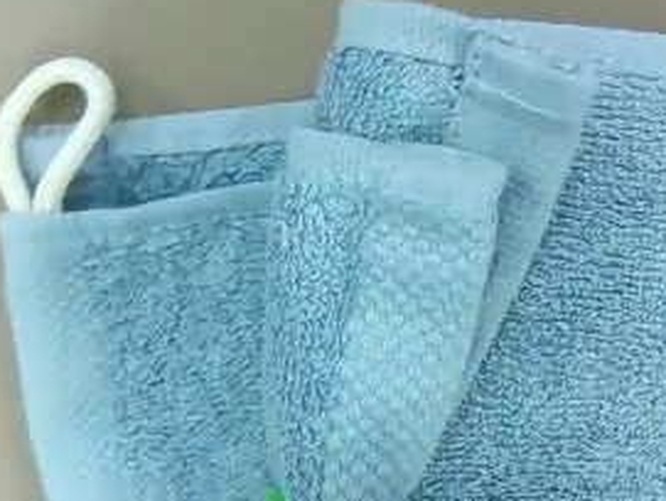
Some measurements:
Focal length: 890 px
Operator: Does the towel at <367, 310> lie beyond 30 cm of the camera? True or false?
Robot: False
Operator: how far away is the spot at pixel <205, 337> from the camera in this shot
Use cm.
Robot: 16 cm
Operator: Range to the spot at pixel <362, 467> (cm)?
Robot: 13 cm
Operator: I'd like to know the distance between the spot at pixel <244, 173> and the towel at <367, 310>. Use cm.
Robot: 5 cm
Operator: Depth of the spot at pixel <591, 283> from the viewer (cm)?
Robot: 15 cm
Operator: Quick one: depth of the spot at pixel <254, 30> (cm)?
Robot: 16 cm
